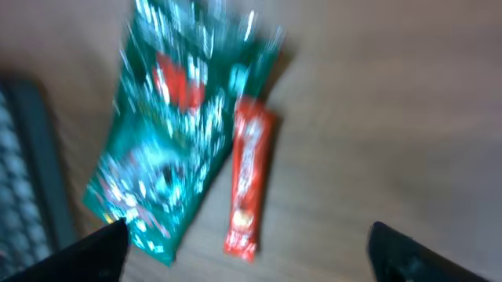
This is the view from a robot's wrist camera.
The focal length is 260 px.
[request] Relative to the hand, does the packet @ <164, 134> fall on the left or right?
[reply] left
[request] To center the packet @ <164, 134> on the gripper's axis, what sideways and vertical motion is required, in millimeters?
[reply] left by 82 mm and down by 25 mm
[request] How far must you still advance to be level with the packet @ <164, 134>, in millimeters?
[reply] approximately 153 mm
